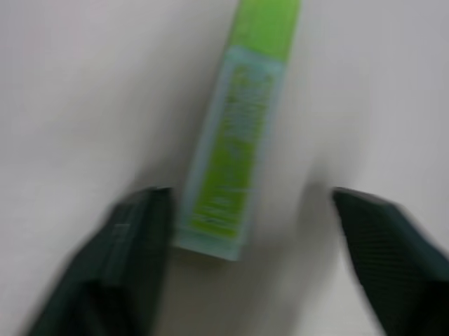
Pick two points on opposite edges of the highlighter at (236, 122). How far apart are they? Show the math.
True size ≈ 2.2 cm
Edge pixels: (206, 115), (268, 131)
Apparent size = √((268 − 206)² + (131 − 115)²) = 64 px
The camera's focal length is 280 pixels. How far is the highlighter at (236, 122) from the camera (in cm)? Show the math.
Distance = focal length × true size ÷ apparent size = 280 × 2.2 ÷ 64 = 9.6 cm
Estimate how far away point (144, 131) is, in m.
0.099
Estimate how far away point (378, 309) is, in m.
0.073
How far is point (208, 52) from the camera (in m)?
0.112
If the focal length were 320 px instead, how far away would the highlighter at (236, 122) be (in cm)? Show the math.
Distance = focal length × true size ÷ apparent size = 320 × 2.2 ÷ 64 = 11.0 cm
